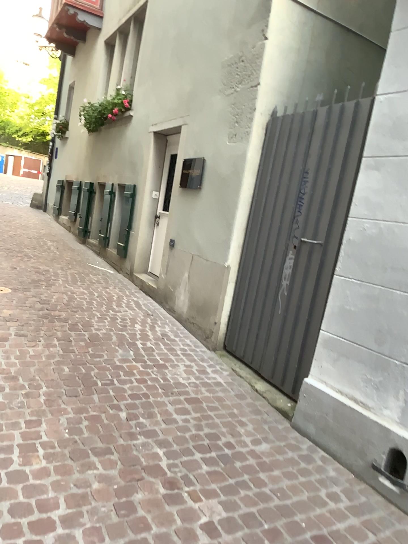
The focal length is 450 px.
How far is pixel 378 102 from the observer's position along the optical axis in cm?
255

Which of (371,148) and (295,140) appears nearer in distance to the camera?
(371,148)

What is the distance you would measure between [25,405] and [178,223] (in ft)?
9.11

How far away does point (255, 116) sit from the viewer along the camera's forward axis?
3721 mm

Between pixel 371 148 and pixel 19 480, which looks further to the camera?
pixel 371 148

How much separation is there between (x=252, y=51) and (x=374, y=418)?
298cm

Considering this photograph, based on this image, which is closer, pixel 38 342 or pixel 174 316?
pixel 38 342

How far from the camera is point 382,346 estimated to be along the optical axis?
7.91 feet

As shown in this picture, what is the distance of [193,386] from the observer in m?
3.15

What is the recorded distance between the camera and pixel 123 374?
3.14m

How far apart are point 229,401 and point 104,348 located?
1110 millimetres

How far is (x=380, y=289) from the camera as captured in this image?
2.45 m

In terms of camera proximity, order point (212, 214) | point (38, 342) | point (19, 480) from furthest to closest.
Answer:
point (212, 214) → point (38, 342) → point (19, 480)

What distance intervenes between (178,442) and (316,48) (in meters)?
3.37

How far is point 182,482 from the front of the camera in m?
2.11

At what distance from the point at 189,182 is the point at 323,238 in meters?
1.98

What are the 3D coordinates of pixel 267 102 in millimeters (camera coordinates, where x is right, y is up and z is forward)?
(535, 1362, 3734)

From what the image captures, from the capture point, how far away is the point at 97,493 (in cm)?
193

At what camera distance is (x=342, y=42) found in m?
4.02

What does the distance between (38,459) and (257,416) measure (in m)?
1.38

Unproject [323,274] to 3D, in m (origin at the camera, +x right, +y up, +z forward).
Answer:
(0.79, -0.05, 2.97)

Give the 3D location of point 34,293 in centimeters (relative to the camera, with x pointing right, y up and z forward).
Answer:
(-172, -28, 456)

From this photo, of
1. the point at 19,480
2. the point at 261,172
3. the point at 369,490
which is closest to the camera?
the point at 19,480
